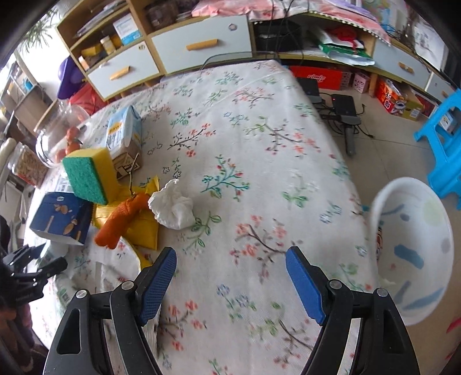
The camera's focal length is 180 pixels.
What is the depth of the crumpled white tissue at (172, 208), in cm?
16.0
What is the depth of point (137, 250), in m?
0.150
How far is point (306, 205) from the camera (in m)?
0.148
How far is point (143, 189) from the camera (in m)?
0.184
